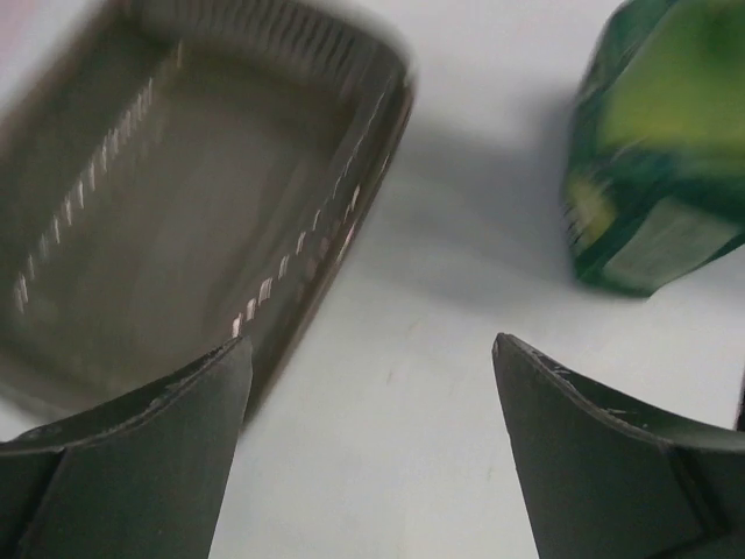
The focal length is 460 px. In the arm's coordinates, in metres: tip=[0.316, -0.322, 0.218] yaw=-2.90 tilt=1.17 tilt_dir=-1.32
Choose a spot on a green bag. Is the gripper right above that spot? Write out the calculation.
Green bag: at (655, 181)
Going straight down, the gripper lands at: (386, 383)
Offset right in the image ≈ 0.145 m
Offset up in the image ≈ 0.090 m
Image right, in the arm's axes = (cos(yaw), sin(yaw)) = (cos(-2.90), sin(-2.90)) = (-0.971, -0.239)
Image up, in the arm's axes = (-sin(yaw), cos(yaw)) = (0.239, -0.971)
Move = offset right × image right + offset up × image up = 0.145 × (-0.971, -0.239) + 0.090 × (0.239, -0.971) = (-0.119, -0.122) m
Target = tip + move = (0.316, -0.322) + (-0.119, -0.122) = (0.197, -0.444) m
Distance to move = √((-0.119)² + (-0.122)²) = 0.170 m
Lined up (within 0.02 m)? 0.170 ≥ 0.02, so no
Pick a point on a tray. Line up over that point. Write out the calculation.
Tray: at (194, 160)
Going straight down, the gripper lands at: (386, 383)
Offset right in the image ≈ -0.164 m
Offset up in the image ≈ 0.194 m
Image right, in the arm's axes = (cos(yaw), sin(yaw)) = (cos(-2.90), sin(-2.90)) = (-0.971, -0.239)
Image up, in the arm's axes = (-sin(yaw), cos(yaw)) = (0.239, -0.971)
Move = offset right × image right + offset up × image up = -0.164 × (-0.971, -0.239) + 0.194 × (0.239, -0.971) = (0.206, -0.149) m
Target = tip + move = (0.316, -0.322) + (0.206, -0.149) = (0.522, -0.471) m
Distance to move = √(0.206² + (-0.149)²) = 0.254 m
Lined up to begin with (within 0.02 m)? 0.254 ≥ 0.02, so no
